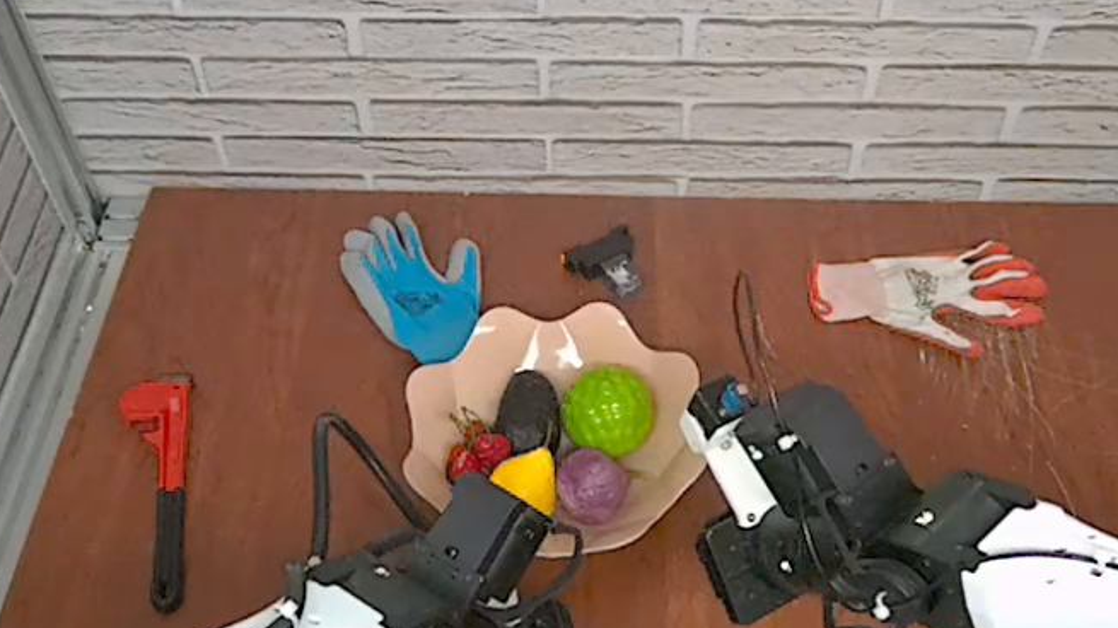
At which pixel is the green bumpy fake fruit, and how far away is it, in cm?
(610, 412), 99.4 cm
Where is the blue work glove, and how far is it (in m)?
(427, 314), 1.144 m
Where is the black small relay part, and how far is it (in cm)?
(611, 258), 118.7 cm
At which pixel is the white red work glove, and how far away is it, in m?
(932, 296), 1.177 m
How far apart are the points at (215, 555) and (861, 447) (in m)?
0.569
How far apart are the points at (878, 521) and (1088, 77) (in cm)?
68.2
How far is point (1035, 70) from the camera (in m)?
1.169
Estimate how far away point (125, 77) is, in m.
1.159
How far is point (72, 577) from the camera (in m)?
0.974
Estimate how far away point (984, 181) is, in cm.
127.3
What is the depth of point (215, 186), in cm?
126.6
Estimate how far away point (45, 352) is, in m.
1.182
